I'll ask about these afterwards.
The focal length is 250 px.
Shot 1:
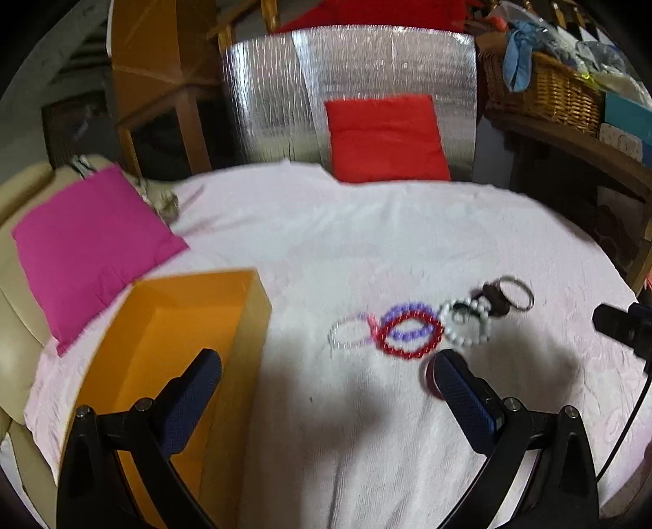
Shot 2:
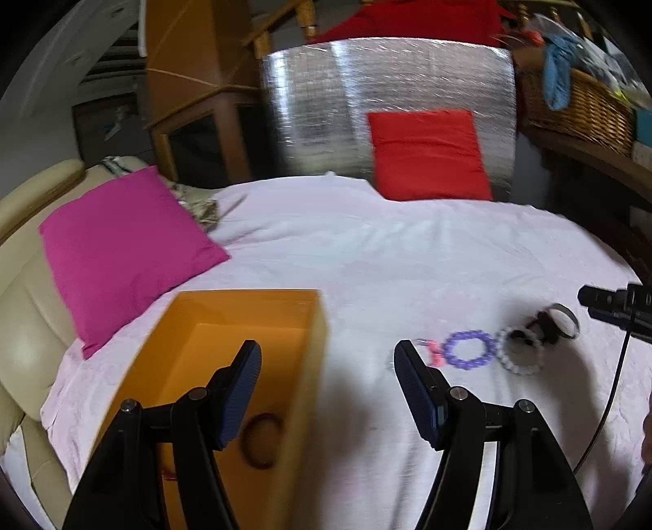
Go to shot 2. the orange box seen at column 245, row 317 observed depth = 29.5 centimeters
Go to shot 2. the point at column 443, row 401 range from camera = 6.9 centimeters
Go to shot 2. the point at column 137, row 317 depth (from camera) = 37.7 centimeters
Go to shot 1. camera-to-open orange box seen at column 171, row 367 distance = 23.1 centimeters
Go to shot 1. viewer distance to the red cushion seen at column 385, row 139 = 72.5 centimeters
